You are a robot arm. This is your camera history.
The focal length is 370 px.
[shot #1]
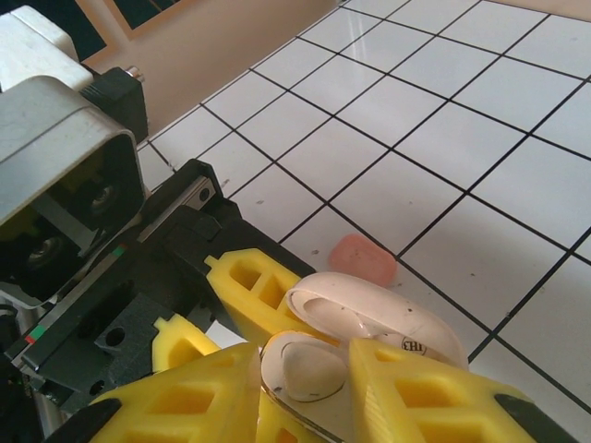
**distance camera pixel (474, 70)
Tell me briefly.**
That's 453 mm.

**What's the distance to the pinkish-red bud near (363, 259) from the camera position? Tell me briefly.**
Looks like 327 mm.

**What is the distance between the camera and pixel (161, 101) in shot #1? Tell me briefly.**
Roughly 605 mm from the viewpoint.

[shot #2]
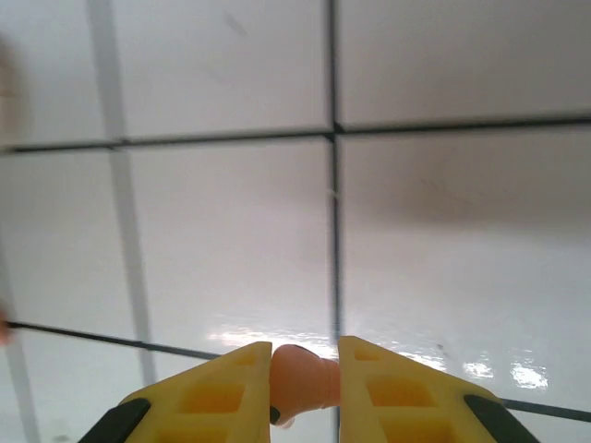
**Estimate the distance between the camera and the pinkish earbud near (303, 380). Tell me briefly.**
It's about 94 mm away.

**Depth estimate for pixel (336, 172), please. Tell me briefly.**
Looks like 136 mm.

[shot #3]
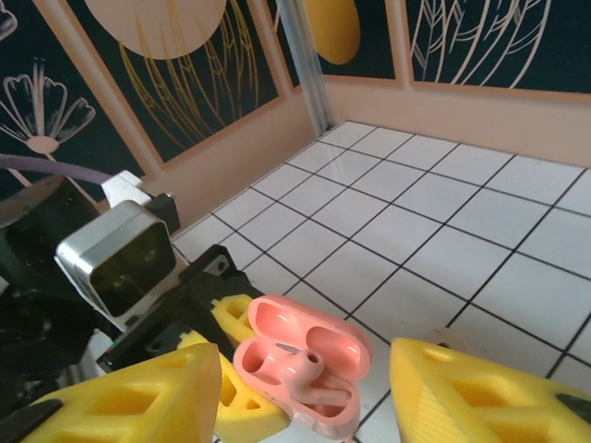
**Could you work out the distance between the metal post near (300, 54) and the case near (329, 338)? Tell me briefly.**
Just about 804 mm.

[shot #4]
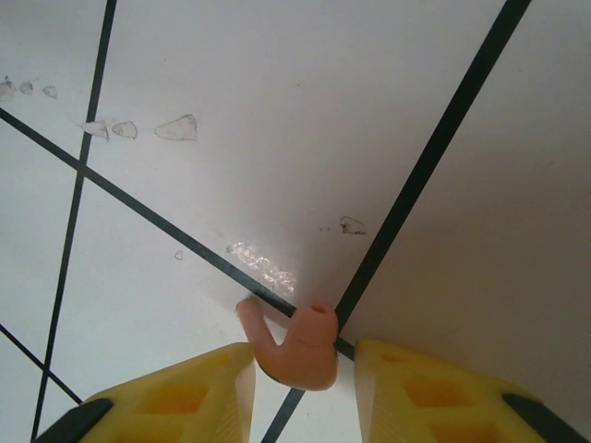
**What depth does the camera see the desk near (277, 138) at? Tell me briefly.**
Maybe 91 mm.

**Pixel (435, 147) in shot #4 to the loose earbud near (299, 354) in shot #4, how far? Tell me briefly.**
Estimated: 58 mm.

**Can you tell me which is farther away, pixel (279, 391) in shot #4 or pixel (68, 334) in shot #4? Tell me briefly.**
Pixel (68, 334) in shot #4, I'd say.

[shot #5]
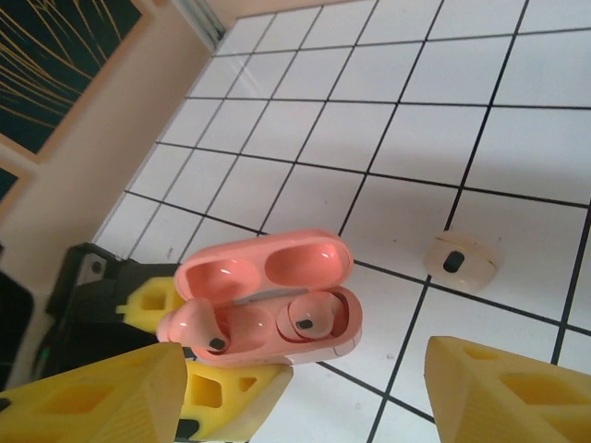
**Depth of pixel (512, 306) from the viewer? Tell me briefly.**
Somewhere near 281 mm.

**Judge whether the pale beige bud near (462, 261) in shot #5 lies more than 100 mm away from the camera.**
Yes.

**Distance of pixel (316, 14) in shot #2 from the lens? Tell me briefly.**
About 126 mm from the camera.

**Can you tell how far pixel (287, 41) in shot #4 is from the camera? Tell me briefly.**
The depth is 85 mm.

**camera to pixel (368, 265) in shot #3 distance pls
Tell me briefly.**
515 mm, roughly.

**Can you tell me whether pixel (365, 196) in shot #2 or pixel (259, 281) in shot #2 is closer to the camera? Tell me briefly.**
Looks like pixel (365, 196) in shot #2.

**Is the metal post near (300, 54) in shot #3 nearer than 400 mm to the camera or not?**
No.

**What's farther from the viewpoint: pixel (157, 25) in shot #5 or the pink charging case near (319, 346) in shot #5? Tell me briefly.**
Farther: pixel (157, 25) in shot #5

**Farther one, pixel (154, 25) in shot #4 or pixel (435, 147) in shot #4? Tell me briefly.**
Pixel (154, 25) in shot #4 is further.

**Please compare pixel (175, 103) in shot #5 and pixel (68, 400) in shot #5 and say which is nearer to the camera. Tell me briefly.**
Pixel (68, 400) in shot #5.

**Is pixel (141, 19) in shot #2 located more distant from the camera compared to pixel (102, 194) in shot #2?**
No.

